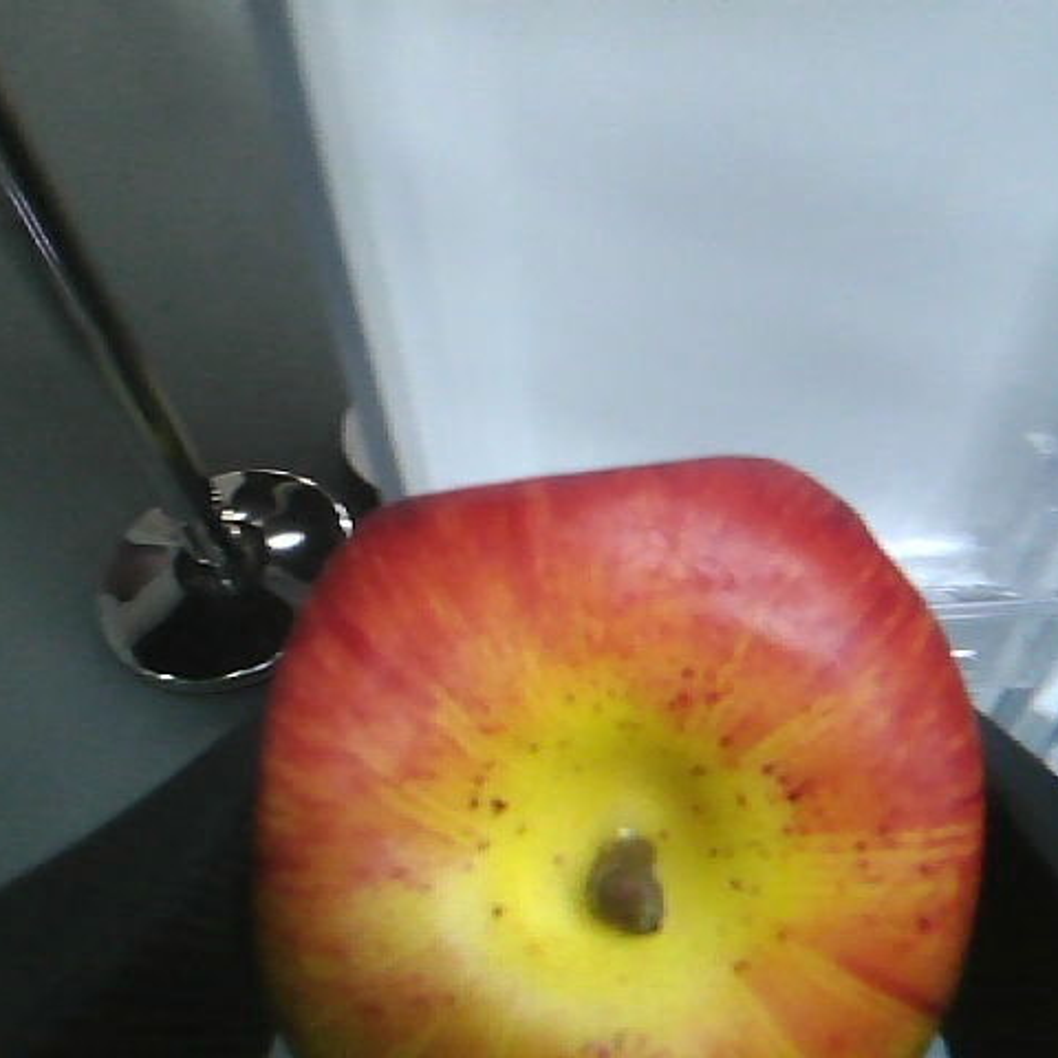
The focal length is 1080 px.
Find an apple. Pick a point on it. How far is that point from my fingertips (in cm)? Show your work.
Where the fingertips would meet: pixel (626, 760), depth ≈ 12.0 cm
Apple: pixel (624, 772), depth ≈ 8.8 cm
Ahead = object depth − fingertip depth = 8.8 − 12.0 = -3.2 cm
Right of the fingertips ≈ 0.0 cm
Down from the fingertips ≈ -0.7 cm
Distance = √(ahead² + right² + down²) = √((-3.2)² + 0.0² + (-0.7)²) = 3.3 cm
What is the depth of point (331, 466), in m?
1.52
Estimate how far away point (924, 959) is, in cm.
6.9
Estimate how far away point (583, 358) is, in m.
0.44
